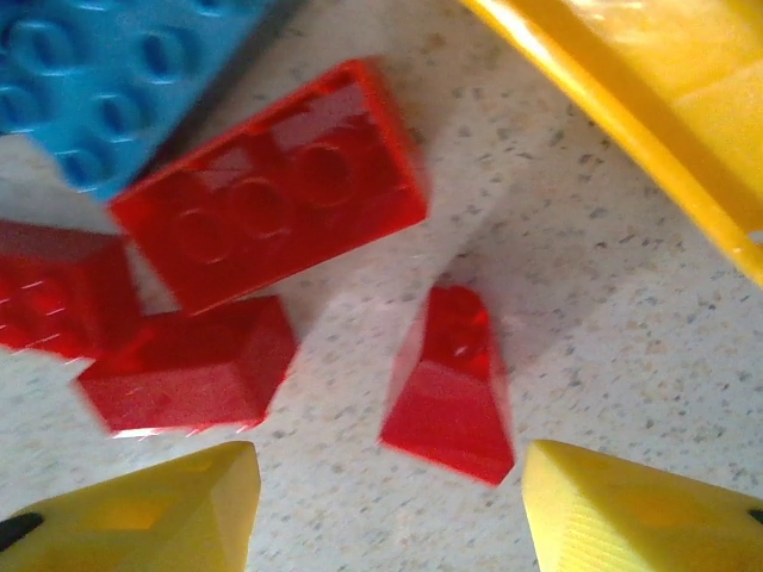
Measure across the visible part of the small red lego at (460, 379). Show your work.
Physical span: about 4.2 cm
Endpoints: (443, 465), (478, 295)
Span in pixels = sqrt((478 - 443)^2 + (465 - 295)^2) = 174 px
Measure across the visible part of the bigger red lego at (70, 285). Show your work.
Physical span: about 3.6 cm
Endpoints: (70, 230), (70, 358)
Span in pixels = 358 - 230 = 128 px
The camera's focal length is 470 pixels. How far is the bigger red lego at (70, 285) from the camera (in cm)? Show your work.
Depth = focal length * physical span / span in pixels = 470 * 3.6 / 128 = 13.2 cm
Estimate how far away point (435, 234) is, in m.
0.117
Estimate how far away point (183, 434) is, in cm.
17.0
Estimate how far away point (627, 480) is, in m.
0.071
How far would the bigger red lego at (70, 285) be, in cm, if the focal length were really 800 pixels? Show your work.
Depth = focal length * physical span / span in pixels = 800 * 3.6 / 128 = 22.5 cm
